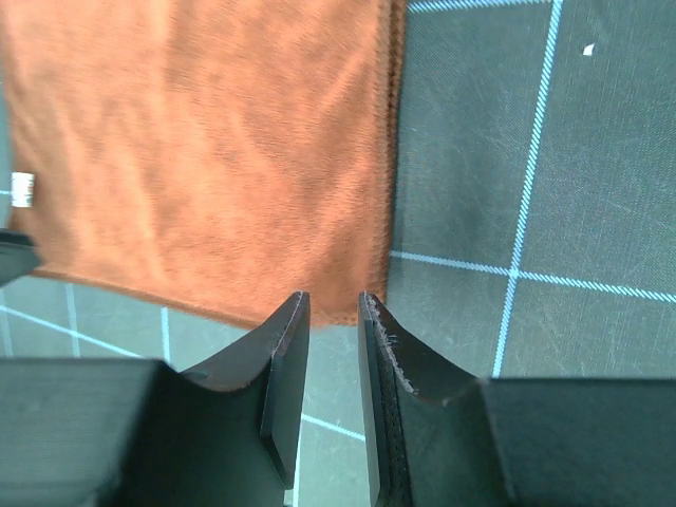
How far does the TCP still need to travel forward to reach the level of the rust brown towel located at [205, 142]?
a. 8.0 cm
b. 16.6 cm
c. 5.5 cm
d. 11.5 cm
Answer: d
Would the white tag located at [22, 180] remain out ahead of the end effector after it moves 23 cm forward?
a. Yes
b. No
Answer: b
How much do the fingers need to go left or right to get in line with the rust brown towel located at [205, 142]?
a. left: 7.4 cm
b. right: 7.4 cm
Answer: a
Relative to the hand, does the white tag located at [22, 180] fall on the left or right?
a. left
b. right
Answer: a
